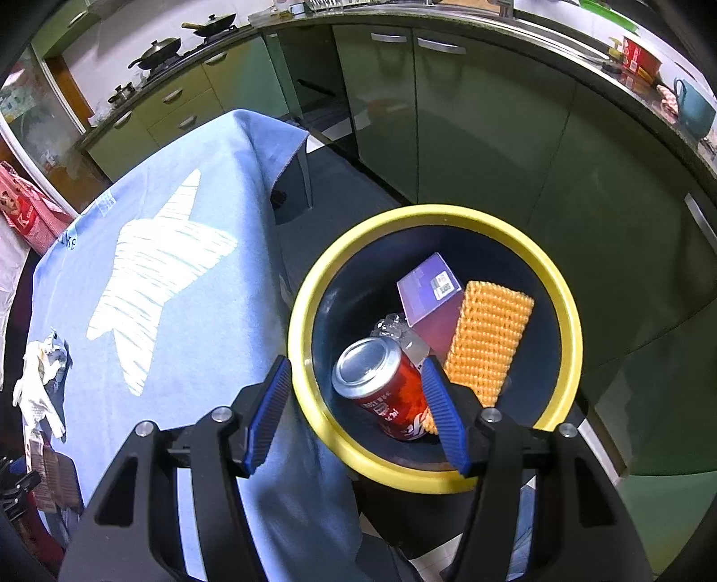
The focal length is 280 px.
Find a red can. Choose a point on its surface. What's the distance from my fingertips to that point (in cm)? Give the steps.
Where the fingertips would meet: at (358, 369), depth ≈ 12.9 cm
Red can: at (386, 385), depth ≈ 19.5 cm
Ahead = object depth − fingertip depth = 19.5 − 12.9 = 6.6 cm
Right of the fingertips ≈ 2.1 cm
Down from the fingertips ≈ 3.2 cm
Straight-line distance = √(ahead² + right² + down²) = √(6.6² + 2.1² + 3.2²) = 7.6 cm
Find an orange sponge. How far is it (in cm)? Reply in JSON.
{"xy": [489, 340], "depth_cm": 20.2}
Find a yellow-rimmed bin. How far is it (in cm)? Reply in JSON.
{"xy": [569, 314], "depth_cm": 17.0}
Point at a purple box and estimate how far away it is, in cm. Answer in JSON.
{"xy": [430, 300], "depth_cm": 22.4}
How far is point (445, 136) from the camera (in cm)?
60.0
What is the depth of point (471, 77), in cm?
39.3
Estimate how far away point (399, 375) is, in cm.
20.2
